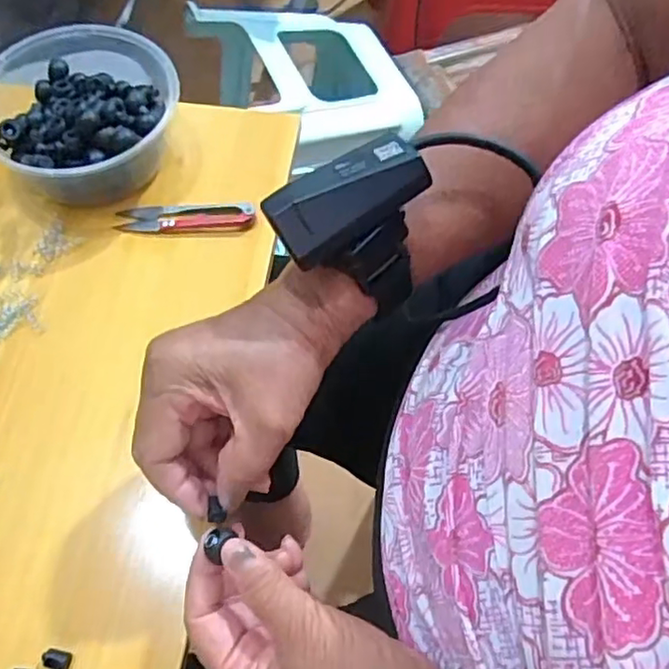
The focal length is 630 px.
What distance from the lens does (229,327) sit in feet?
0.98

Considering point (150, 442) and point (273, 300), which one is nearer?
point (150, 442)

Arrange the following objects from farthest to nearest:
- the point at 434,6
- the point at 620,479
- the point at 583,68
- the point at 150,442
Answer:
the point at 434,6 → the point at 583,68 → the point at 150,442 → the point at 620,479

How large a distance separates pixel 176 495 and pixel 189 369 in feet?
0.22

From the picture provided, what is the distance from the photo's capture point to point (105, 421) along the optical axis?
38.5 centimetres

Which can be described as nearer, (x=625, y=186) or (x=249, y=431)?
(x=625, y=186)

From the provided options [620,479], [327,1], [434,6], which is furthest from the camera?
[327,1]

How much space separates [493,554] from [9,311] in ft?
1.14

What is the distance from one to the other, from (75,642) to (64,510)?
0.07 m

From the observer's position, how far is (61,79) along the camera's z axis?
0.48m

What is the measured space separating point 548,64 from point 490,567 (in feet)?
0.77

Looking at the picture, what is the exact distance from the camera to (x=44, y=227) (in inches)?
17.62

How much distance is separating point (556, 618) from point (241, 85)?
1.28m

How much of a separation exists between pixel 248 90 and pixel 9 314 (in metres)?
1.00

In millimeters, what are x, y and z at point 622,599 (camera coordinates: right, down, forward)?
(78, 73, 171)

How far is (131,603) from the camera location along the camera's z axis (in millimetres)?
331

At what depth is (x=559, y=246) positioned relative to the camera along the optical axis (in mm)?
225

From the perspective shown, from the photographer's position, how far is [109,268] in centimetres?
44.1

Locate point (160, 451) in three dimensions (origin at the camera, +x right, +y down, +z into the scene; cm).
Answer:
(-8.2, 5.5, 28.3)

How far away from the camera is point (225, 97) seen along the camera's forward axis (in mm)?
1333

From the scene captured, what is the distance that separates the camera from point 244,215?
0.45 m

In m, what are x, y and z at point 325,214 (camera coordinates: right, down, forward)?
(-0.005, -0.051, 0.279)

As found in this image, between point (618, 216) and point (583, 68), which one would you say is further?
point (583, 68)
